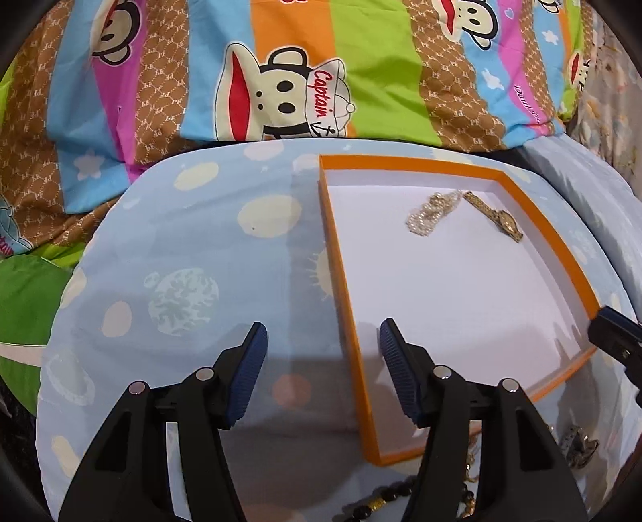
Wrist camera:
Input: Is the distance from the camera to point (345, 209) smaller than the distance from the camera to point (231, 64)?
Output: yes
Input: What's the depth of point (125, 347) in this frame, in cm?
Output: roughly 11.1 cm
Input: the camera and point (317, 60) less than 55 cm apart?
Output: yes
